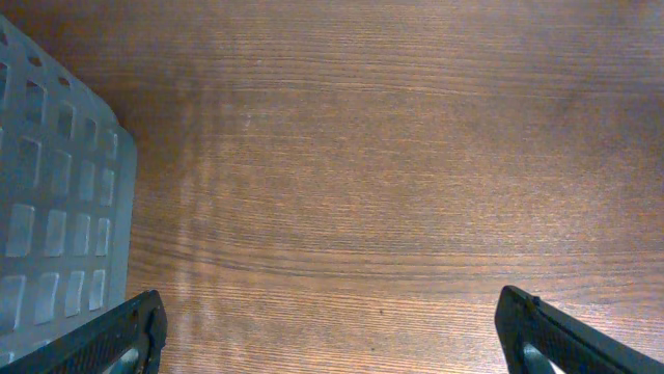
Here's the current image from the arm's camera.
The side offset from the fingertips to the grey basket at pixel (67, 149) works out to 0.172 metres to the left.
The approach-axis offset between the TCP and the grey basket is 0.134 metres.
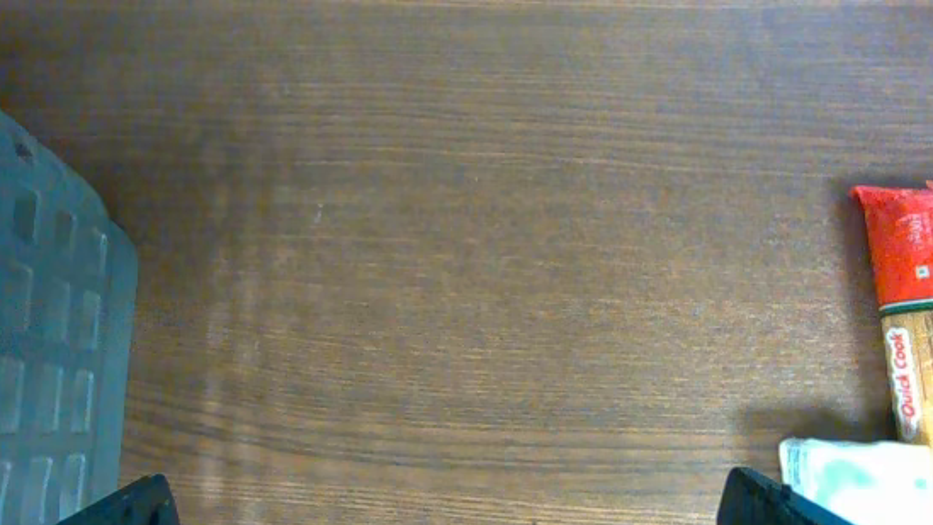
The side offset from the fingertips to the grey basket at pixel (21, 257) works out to 0.170 metres to the left.
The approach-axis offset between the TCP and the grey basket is 0.131 metres.
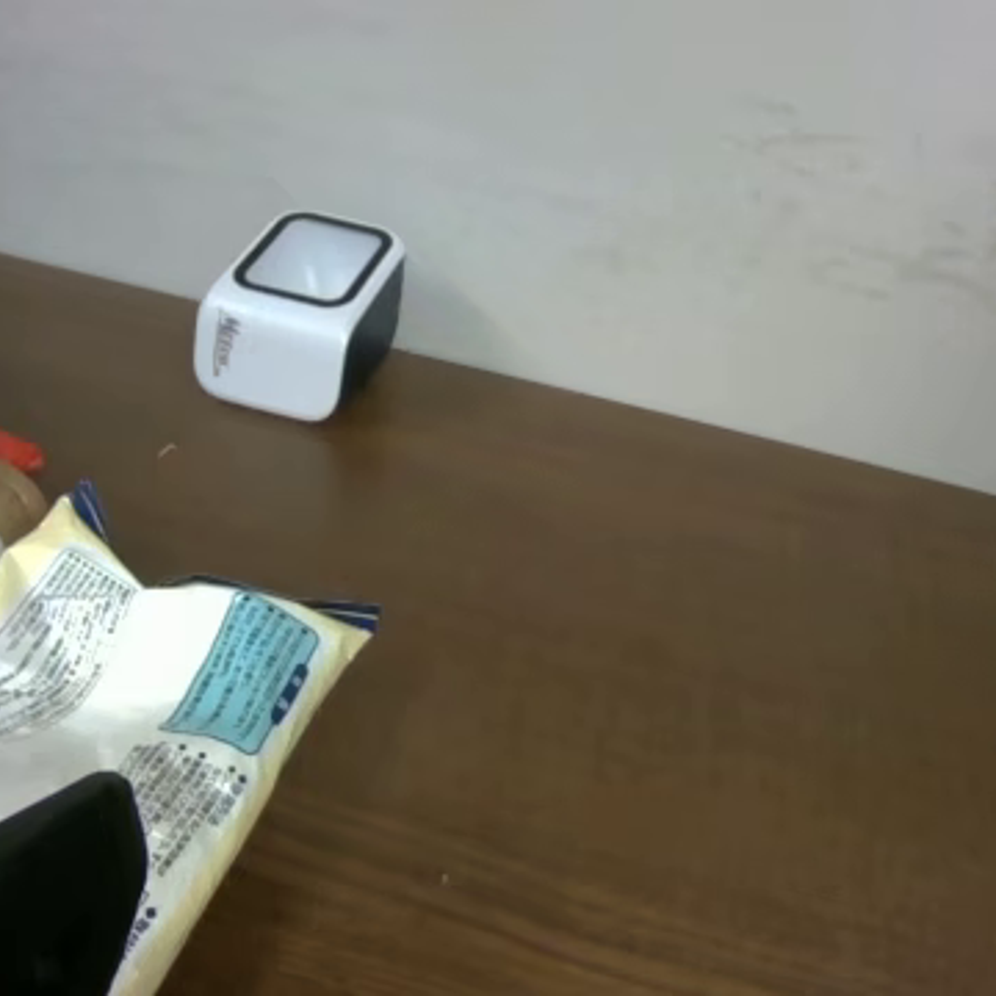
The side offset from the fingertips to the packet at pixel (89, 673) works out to 0.157 metres to the left.
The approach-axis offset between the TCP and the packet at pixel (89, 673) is 0.164 metres.
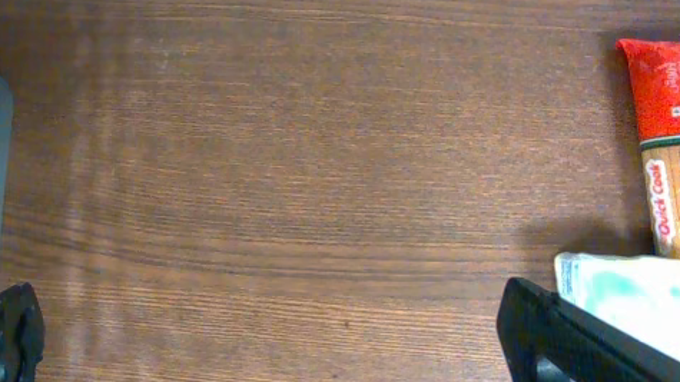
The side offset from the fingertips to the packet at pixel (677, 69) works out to 0.227 metres to the right.
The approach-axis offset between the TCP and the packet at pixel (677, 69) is 0.180 metres.
